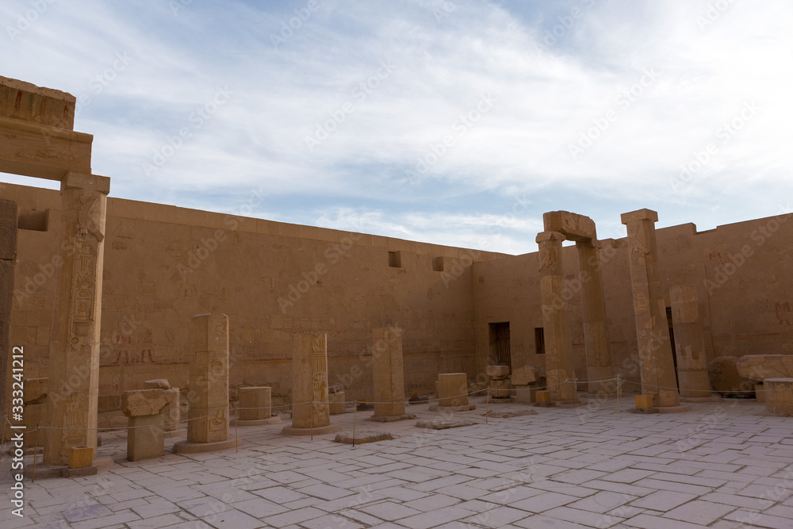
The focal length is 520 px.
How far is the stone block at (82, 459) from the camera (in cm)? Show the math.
Edge pixels: (68, 457), (93, 457)
Physical size: about 31.1 cm
Size in the image = 93 - 68 = 25 px
Depth = focal length * physical size / size in the image = 520 * 31.1 / 25 = 646.9 cm
